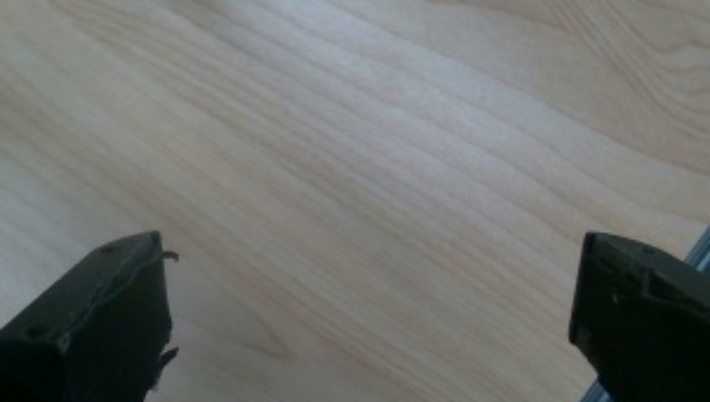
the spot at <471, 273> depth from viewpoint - 16.9 cm
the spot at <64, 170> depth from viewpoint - 13.8 cm
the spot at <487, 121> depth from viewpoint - 16.3 cm
